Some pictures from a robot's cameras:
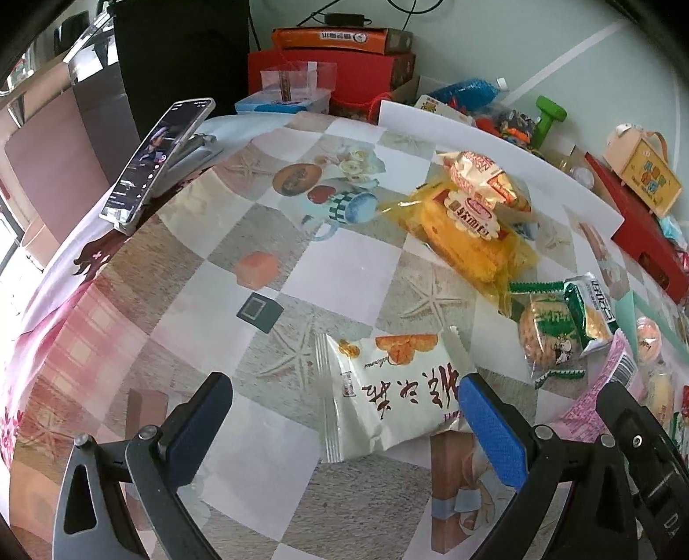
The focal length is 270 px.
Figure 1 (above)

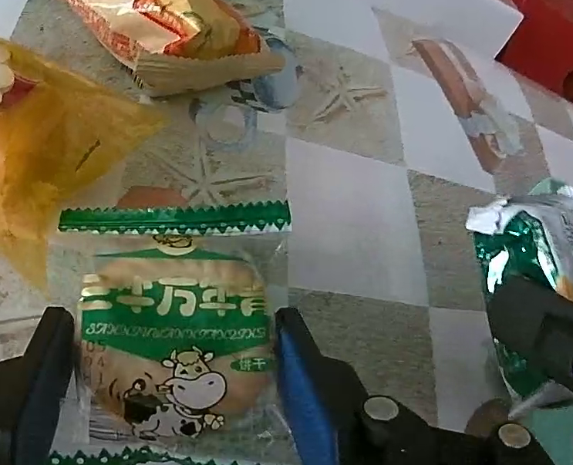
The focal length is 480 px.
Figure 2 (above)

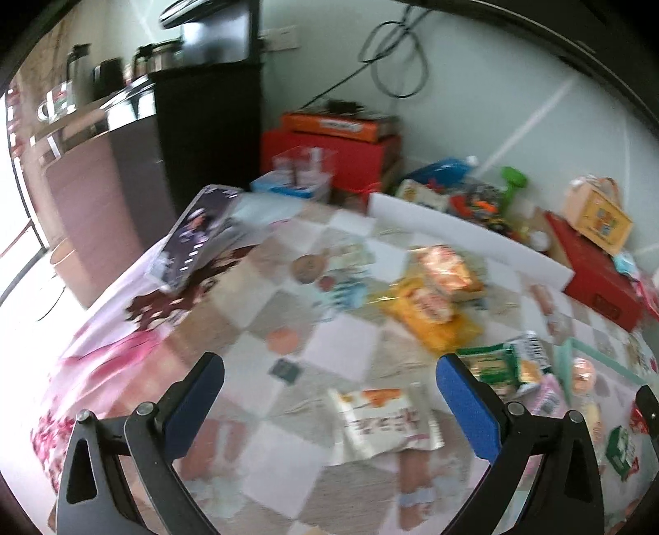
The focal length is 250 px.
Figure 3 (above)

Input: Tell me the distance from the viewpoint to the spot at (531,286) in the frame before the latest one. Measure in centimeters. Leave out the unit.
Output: 11.8
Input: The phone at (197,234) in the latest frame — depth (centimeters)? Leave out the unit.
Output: 29.6
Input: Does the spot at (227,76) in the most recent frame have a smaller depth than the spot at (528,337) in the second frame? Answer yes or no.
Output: No
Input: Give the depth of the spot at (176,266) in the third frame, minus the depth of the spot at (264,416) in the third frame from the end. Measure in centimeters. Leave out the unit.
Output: 15.3
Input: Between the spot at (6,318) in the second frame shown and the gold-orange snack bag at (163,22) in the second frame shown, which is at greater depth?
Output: gold-orange snack bag at (163,22) in the second frame shown
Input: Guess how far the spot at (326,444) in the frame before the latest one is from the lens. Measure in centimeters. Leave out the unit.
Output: 8.0
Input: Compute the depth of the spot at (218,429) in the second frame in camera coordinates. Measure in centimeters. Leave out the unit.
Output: 10.1
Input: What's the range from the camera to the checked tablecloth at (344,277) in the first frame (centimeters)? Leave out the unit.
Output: 17.6
